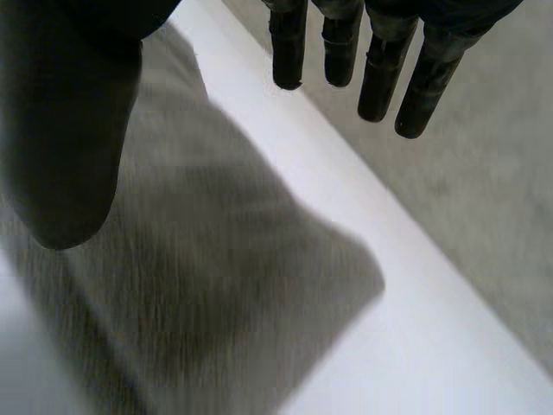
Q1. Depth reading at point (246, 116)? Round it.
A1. 20 inches

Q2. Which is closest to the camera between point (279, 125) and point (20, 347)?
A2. point (20, 347)

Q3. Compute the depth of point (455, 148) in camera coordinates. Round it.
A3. 22 inches

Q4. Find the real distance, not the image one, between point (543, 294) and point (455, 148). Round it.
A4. 10 inches

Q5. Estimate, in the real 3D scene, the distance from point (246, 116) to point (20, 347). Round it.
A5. 15 inches

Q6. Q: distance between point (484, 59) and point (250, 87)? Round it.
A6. 15 inches

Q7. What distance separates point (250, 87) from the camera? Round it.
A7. 22 inches

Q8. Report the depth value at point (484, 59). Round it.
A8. 21 inches

